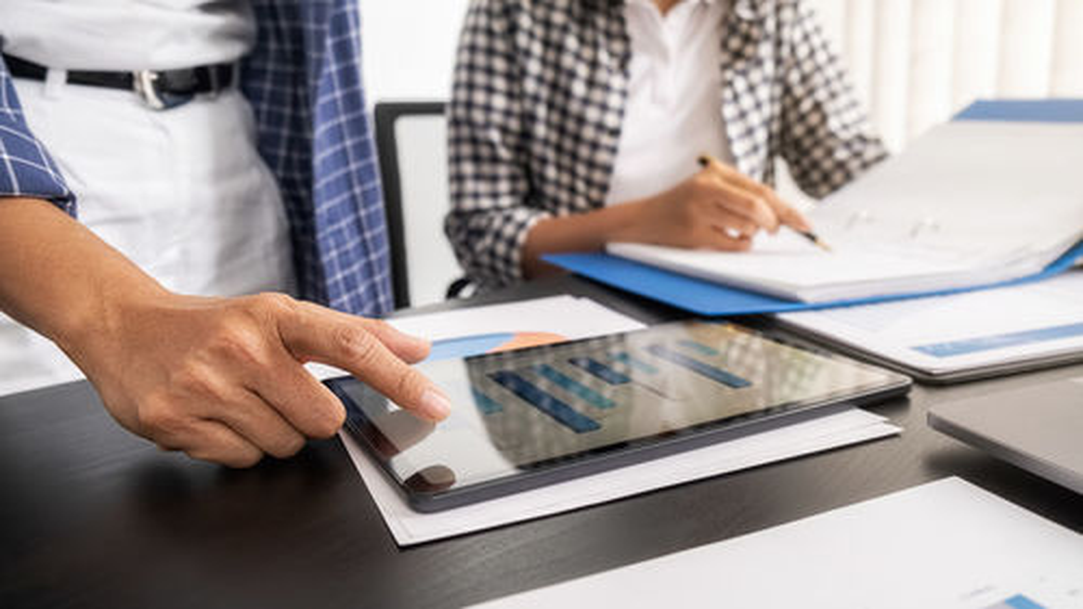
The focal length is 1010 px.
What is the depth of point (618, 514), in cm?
37.6
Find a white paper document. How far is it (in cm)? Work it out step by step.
Pixel: (614, 480)
Edge pixels: (384, 519), (895, 428)
Apparent size = sqrt((895 - 384)^2 + (519 - 428)^2) = 519 px
Actual size: about 20.5 cm
Distance from the camera = focal length * actual size / apparent size = 1010 * 20.5 / 519 = 39.9 cm
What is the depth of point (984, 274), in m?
0.65
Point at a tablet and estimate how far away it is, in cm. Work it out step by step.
Pixel: (596, 408)
Edge pixels: (362, 443), (904, 378)
Apparent size = sqrt((904 - 362)^2 + (443 - 378)^2) = 546 px
Actual size: about 24.1 cm
Distance from the camera = focal length * actual size / apparent size = 1010 * 24.1 / 546 = 44.6 cm
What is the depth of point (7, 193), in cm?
51.2
